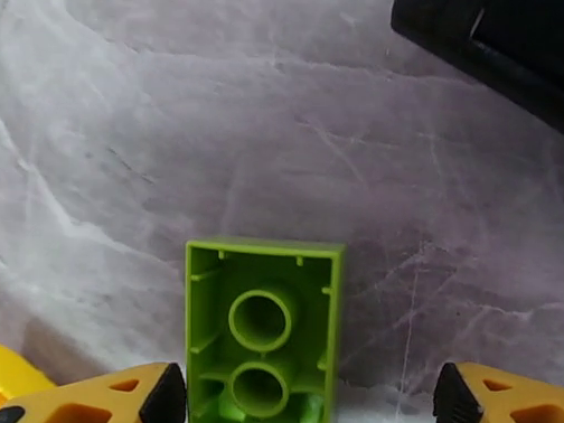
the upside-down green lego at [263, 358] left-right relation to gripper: left
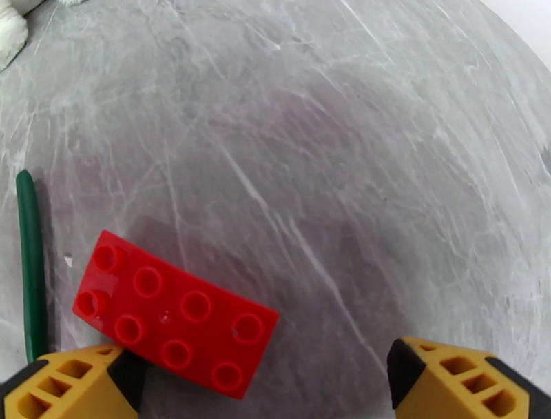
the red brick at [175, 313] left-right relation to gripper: left
